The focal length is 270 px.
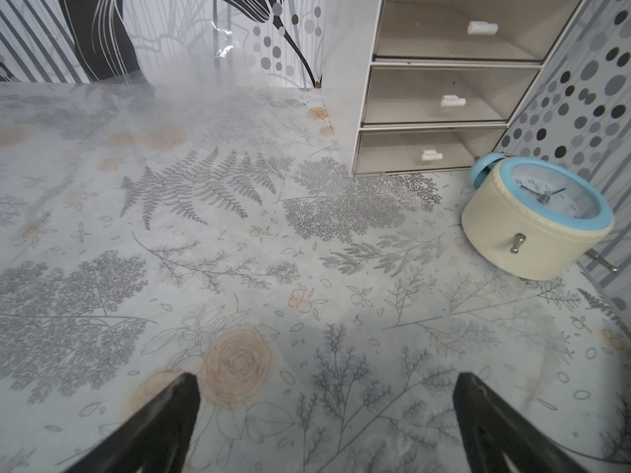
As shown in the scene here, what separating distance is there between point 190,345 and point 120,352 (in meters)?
0.04

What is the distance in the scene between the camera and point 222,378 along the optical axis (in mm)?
154

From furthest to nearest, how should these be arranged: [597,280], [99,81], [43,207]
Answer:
[99,81] > [597,280] > [43,207]

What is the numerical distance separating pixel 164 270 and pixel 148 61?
1.074 ft

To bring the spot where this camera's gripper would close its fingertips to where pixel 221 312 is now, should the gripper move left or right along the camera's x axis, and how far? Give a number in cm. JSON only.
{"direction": "left", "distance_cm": 6.6}

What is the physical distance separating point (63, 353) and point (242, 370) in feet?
0.34

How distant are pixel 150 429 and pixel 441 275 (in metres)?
0.19

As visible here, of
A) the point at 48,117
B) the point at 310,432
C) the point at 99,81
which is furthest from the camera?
the point at 99,81

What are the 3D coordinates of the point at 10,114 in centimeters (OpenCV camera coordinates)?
(-32.7, -12.2, 29.9)

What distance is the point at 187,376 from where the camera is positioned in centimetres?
9.1

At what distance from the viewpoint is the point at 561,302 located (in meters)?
0.19

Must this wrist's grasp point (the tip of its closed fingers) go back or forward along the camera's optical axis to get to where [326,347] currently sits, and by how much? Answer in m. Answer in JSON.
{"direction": "forward", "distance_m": 0.072}

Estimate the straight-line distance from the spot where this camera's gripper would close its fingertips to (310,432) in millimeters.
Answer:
65

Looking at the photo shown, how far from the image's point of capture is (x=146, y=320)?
0.17 m

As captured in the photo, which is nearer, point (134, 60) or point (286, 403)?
point (286, 403)

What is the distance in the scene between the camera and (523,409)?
0.15 m

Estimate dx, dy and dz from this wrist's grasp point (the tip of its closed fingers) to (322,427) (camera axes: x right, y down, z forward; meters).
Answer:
(-0.001, 0.045, 0.046)

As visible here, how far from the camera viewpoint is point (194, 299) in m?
0.18

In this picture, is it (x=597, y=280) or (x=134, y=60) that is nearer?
(x=597, y=280)

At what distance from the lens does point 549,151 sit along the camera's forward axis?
30.6cm

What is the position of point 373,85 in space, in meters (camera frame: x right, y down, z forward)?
(0.046, -0.110, 0.206)

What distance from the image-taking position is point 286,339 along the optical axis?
169 mm

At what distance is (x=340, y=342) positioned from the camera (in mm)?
169

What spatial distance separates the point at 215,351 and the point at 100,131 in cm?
27.1

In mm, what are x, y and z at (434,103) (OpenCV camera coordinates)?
(103, -107, 224)

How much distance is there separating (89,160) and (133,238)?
114 millimetres

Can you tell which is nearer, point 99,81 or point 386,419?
point 386,419
